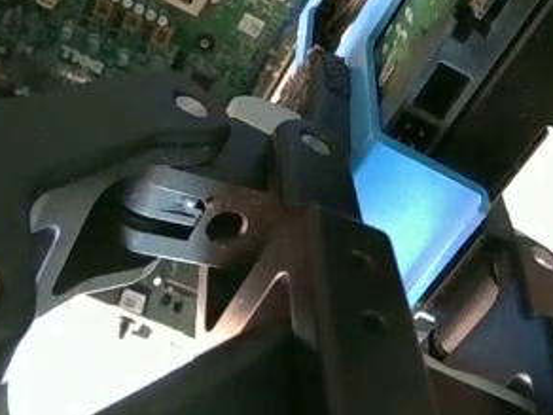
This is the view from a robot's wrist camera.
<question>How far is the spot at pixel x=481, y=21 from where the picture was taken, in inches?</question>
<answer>It's about 5 in away.</answer>
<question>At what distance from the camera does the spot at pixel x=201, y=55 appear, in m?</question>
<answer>Estimated at 0.46 m.</answer>
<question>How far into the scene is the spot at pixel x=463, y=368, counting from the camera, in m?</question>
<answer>About 0.12 m from the camera.</answer>
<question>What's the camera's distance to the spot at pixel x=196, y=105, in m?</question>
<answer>0.11 m or so.</answer>
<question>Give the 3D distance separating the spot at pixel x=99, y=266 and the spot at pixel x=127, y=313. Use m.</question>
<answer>Around 0.27 m, point to point.</answer>
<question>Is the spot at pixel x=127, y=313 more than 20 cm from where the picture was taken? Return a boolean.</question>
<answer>True</answer>
